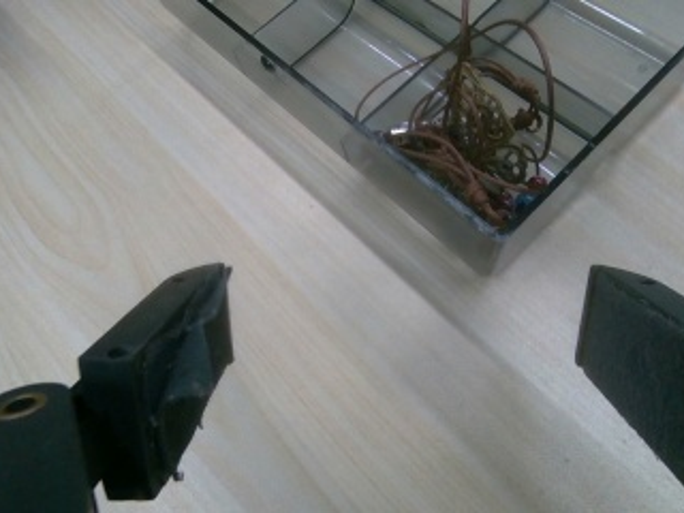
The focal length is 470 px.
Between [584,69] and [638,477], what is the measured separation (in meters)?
0.14

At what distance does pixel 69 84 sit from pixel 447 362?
206 millimetres

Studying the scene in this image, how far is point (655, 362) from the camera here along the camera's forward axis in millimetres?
73

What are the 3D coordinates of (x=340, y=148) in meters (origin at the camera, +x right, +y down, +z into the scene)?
(0.000, -0.035, 0.152)

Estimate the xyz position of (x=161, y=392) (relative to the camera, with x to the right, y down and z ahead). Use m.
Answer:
(-0.025, 0.019, 0.065)

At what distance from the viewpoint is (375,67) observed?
7.35 inches

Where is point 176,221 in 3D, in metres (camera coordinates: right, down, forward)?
(-0.063, -0.013, 0.179)

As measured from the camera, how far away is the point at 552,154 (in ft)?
0.52

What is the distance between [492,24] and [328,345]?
0.464ft

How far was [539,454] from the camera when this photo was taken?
0.13 meters

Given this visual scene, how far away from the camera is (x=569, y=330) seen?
0.462 ft

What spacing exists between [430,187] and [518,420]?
74mm

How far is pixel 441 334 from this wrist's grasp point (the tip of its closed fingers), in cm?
4.4

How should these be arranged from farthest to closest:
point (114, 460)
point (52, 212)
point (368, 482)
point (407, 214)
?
point (52, 212), point (407, 214), point (368, 482), point (114, 460)

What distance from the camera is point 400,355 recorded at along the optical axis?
5.79 inches

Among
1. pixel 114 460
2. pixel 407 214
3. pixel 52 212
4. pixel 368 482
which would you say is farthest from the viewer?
pixel 52 212

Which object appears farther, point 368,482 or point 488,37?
point 488,37

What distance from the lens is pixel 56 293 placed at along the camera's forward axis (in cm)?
17.8

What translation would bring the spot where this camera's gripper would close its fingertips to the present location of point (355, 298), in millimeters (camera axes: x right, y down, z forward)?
(-9, 7, 44)

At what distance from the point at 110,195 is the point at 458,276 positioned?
14.0 cm

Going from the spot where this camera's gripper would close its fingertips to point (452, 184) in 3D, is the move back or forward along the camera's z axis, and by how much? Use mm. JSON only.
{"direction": "forward", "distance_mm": 18}

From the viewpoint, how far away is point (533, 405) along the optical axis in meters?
0.14

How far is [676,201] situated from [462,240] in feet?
0.26

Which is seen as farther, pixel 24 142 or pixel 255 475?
pixel 24 142

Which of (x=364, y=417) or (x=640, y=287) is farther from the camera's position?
(x=364, y=417)

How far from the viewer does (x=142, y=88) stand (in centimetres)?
20.7

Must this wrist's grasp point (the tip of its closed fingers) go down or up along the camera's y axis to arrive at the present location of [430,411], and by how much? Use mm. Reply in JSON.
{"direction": "down", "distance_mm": 41}
